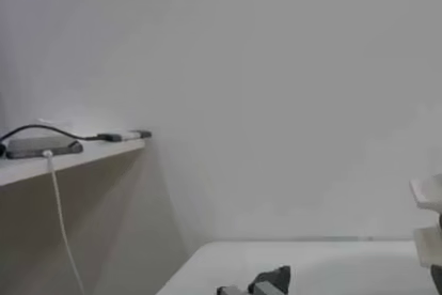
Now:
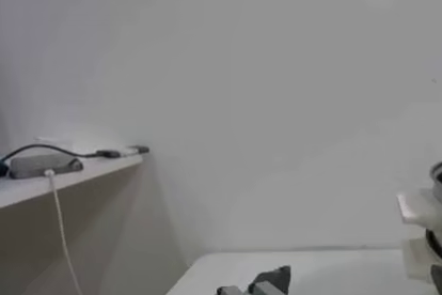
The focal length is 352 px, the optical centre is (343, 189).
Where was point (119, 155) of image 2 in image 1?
[120, 139]
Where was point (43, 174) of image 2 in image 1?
[41, 155]
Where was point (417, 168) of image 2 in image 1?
[430, 160]
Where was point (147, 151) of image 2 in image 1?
[150, 135]
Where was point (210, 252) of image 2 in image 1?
[212, 241]
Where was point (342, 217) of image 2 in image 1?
[347, 207]
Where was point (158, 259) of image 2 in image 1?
[159, 246]
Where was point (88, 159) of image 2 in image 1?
[88, 142]
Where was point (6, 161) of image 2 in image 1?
[4, 141]
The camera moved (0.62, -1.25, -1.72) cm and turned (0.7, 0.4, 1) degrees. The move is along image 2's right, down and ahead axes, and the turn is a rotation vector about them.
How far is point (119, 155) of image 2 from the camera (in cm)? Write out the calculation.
Same point in image 1: (120, 139)
Lens distortion: small
Corrected for the turn = (120, 139) rotated by (-0.7, -0.4, -1) degrees = (116, 147)
Shift in y = 147 - 155 = -8 px, too small to triangulate
Depth by eye ≈ 61.6 cm
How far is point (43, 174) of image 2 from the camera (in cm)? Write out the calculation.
Same point in image 1: (41, 155)
Lens distortion: too large to triangulate
Depth by eye ≈ 48.2 cm
